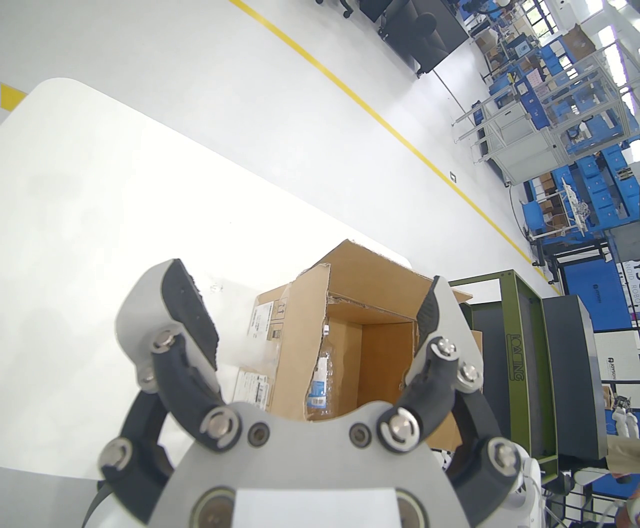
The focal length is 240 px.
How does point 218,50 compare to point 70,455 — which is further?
point 218,50

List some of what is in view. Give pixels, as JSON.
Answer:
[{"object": "box", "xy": [285, 345]}, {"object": "clear bottle", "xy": [320, 369]}]

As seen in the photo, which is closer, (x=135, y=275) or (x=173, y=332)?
(x=173, y=332)

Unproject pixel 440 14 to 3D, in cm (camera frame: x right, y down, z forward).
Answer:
(135.9, -265.8, 226.3)

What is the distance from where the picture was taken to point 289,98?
1.53 meters

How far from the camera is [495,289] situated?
2488 mm

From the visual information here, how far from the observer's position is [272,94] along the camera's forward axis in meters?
1.46

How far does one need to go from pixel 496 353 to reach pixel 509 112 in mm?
3376

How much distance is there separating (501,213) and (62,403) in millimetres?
4526

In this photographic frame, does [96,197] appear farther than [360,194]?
No

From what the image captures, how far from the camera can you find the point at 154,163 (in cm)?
43.6

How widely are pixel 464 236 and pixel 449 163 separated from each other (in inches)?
35.54

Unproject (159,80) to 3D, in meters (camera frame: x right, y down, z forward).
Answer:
(-0.727, -0.895, 1.075)

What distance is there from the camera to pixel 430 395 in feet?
0.23

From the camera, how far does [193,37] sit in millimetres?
1229

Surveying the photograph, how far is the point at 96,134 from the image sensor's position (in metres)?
0.39

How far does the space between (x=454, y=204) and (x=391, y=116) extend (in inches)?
44.66

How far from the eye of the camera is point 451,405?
6.9 cm
